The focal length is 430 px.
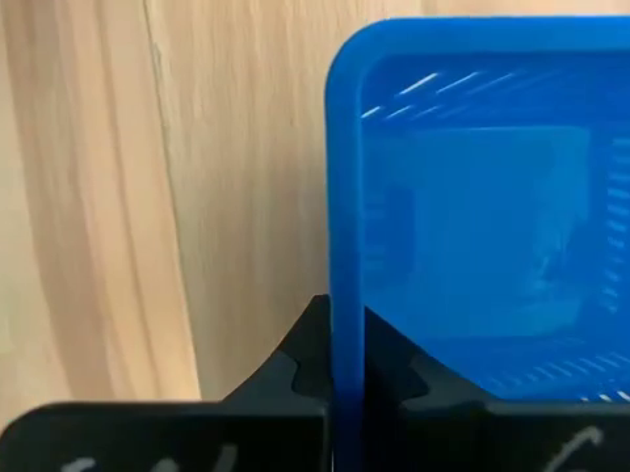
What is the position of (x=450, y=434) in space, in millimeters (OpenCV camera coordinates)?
(15, 21, 46)

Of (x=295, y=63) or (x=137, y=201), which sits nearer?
(x=137, y=201)

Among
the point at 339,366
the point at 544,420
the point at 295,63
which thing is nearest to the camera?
the point at 544,420

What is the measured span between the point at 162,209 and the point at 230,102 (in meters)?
0.08

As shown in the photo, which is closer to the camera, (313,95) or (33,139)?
(33,139)

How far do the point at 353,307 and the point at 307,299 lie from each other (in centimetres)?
21.8

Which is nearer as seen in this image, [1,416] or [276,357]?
[276,357]

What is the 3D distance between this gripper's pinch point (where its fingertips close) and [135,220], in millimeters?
184

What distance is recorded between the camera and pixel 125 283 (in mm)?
248

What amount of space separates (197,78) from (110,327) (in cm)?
16.1

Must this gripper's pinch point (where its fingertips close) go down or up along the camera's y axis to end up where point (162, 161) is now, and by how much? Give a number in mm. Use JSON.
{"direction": "up", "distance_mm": 65}

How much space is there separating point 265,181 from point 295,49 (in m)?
0.09

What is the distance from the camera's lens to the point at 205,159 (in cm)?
26.6

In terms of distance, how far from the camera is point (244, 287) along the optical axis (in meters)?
0.27

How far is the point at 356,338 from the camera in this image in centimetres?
7.1

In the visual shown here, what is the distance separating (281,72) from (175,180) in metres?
0.10

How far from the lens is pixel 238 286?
0.887 feet

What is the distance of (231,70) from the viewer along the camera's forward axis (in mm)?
272

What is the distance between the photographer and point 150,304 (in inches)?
9.95

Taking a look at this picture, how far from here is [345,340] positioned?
7.1 cm

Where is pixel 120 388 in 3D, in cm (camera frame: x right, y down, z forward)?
(-11.5, 9.0, 24.6)

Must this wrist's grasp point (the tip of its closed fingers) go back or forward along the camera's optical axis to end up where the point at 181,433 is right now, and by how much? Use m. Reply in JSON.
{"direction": "back", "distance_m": 0.075}

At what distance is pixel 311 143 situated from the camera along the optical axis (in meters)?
0.29

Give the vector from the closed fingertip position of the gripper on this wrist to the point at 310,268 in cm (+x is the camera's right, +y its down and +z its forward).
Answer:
(-1.0, 0.2, 17.7)

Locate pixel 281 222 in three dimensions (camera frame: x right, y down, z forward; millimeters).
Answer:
(-22, -9, 281)

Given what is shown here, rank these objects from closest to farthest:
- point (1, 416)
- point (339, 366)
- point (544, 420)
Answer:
point (544, 420), point (339, 366), point (1, 416)
